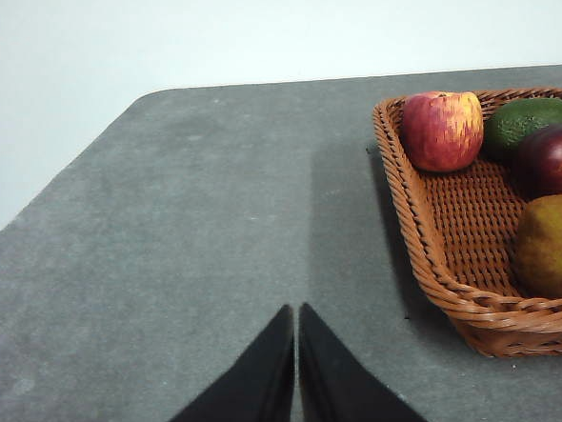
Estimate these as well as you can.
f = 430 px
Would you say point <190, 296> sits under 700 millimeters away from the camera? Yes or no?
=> Yes
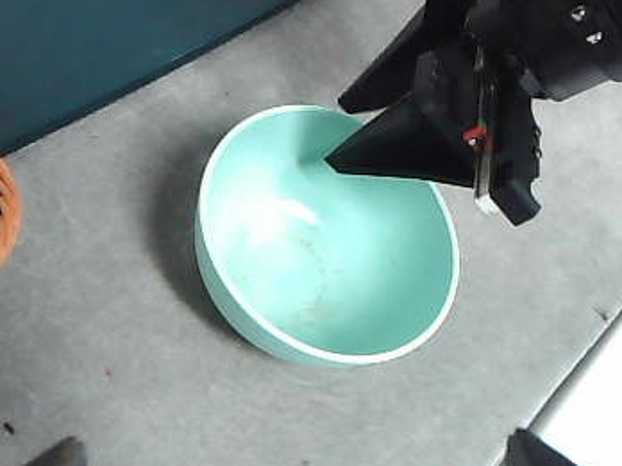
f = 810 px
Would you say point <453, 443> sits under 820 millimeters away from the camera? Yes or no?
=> Yes
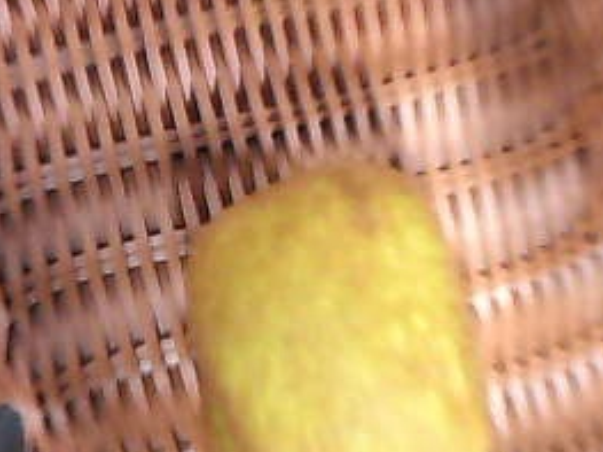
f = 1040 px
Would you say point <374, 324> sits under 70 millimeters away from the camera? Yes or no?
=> No
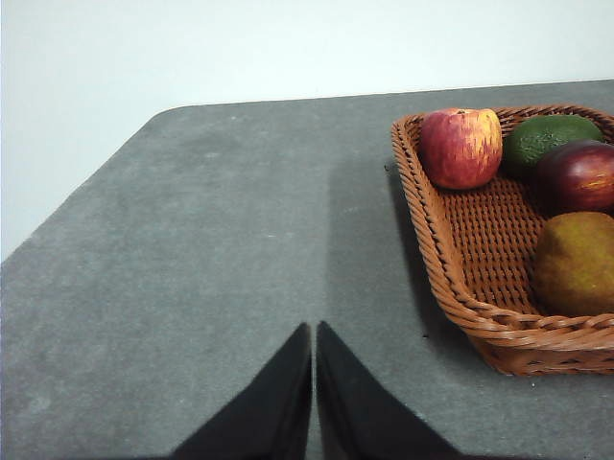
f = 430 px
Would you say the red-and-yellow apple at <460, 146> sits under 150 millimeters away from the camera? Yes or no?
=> No
